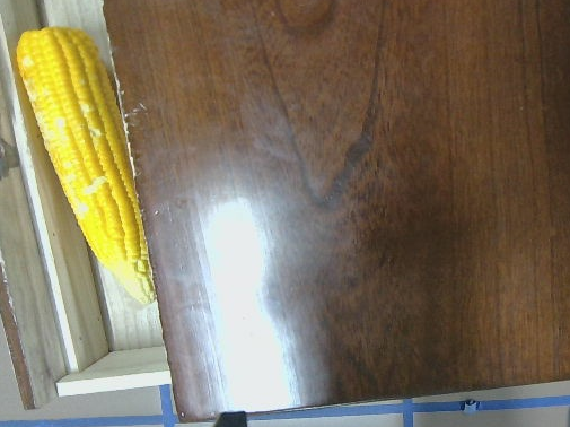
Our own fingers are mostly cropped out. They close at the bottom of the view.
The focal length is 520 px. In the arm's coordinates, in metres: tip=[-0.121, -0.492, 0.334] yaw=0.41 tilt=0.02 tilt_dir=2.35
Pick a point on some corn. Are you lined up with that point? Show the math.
Corn: at (62, 71)
Going straight down, the gripper lands at: (389, 314)
Gap right in the image ≈ -0.192 m
Gap up in the image ≈ 0.143 m
Image right, in the arm's axes = (cos(yaw), sin(yaw)) = (cos(0.41), sin(0.41)) = (0.917, 0.399)
Image up, in the arm's axes = (-sin(yaw), cos(yaw)) = (-0.399, 0.917)
Move = gap right × image right + gap up × image up = -0.192 × (0.917, 0.399) + 0.143 × (-0.399, 0.917) = (-0.233, 0.055) m
New position = tip + move = (-0.121, -0.492) + (-0.233, 0.055) = (-0.354, -0.437) m
Length of the move = √((-0.233)² + 0.055²) = 0.239 m
Lined up (within 0.02 m)? 0.239 ≥ 0.02, so no
